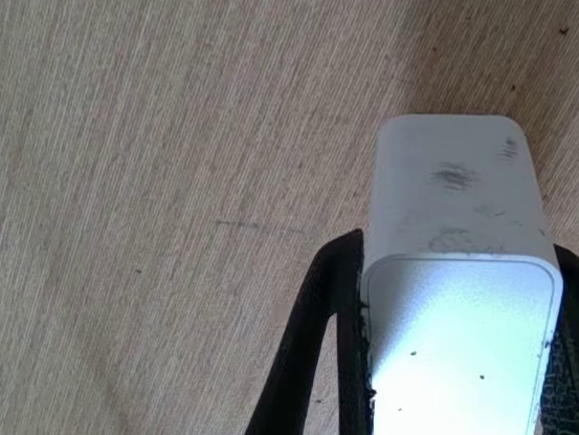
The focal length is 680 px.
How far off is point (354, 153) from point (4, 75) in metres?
0.07

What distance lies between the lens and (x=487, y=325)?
100mm

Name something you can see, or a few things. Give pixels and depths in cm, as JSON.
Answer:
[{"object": "adapter", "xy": [450, 362], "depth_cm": 10.5}]

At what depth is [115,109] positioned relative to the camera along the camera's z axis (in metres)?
0.15

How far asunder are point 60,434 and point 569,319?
0.14 metres

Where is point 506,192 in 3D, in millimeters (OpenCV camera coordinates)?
(36, -4, 108)

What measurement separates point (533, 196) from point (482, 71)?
3.9 cm

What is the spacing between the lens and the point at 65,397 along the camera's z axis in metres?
0.18

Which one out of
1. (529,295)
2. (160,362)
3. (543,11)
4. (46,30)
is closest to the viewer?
(529,295)

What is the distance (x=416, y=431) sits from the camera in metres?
0.11

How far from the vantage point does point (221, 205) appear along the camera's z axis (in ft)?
0.52

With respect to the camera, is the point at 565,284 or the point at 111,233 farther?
the point at 111,233

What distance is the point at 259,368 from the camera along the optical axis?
0.17m

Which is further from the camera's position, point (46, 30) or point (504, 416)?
point (46, 30)

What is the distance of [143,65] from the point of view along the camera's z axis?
0.15 meters

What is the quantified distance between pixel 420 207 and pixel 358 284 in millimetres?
16

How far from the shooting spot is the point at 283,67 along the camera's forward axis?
0.476 ft

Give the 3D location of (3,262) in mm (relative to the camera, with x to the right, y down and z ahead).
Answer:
(-66, 11, 170)
